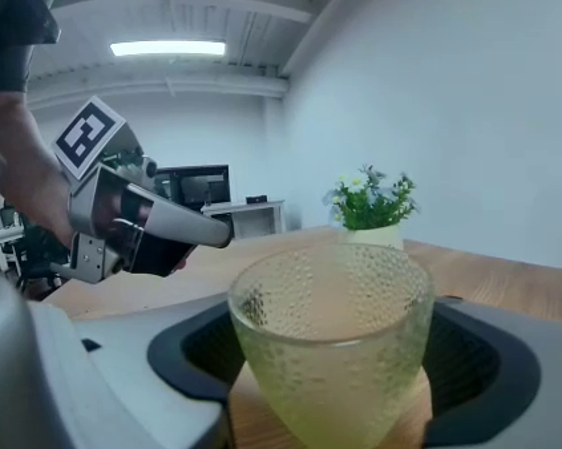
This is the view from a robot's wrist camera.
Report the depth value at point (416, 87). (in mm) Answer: 601 mm
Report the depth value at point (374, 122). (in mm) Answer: 914 mm
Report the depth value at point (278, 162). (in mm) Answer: 2542 mm
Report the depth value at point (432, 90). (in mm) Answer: 537 mm
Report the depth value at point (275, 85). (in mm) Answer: 2039 mm
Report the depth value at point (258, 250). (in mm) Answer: 480 mm
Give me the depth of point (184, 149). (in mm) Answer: 2522 mm
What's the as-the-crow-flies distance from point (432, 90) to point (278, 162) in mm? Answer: 2117 mm
